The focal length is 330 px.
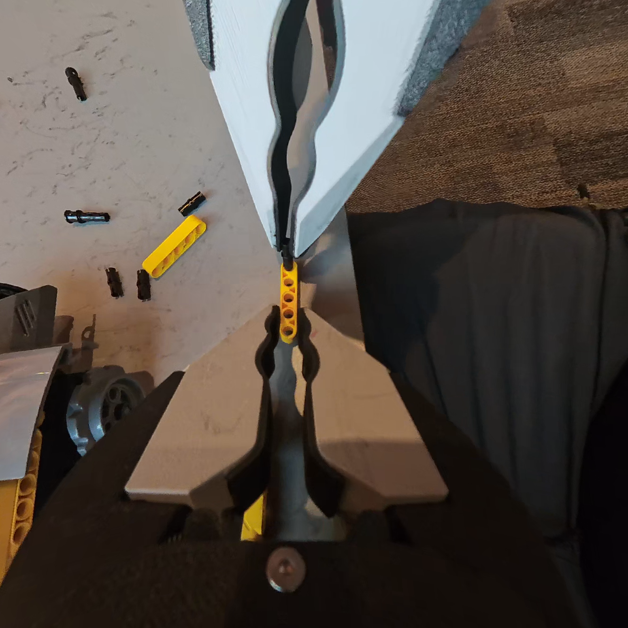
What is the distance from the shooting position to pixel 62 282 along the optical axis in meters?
0.176

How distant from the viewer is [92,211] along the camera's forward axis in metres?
0.190

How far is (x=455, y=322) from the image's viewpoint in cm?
25.0

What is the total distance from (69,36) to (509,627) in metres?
0.377

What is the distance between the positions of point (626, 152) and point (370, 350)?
1.109 metres

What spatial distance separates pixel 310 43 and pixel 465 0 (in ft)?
0.244

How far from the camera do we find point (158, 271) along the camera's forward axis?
169 mm

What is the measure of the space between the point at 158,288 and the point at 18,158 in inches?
5.86

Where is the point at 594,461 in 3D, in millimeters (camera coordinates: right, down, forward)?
(164, 89, 198)

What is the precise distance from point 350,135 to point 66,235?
17.7cm

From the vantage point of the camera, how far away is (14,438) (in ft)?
0.281

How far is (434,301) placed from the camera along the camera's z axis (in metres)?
0.257

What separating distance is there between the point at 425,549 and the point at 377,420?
29mm

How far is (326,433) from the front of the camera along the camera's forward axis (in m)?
0.075

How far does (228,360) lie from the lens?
97 mm

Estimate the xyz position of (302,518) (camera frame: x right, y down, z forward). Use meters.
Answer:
(-0.005, 0.085, 0.127)

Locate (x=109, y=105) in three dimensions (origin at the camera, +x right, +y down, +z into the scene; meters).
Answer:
(-0.135, -0.135, 0.217)

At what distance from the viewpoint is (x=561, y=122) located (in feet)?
3.274
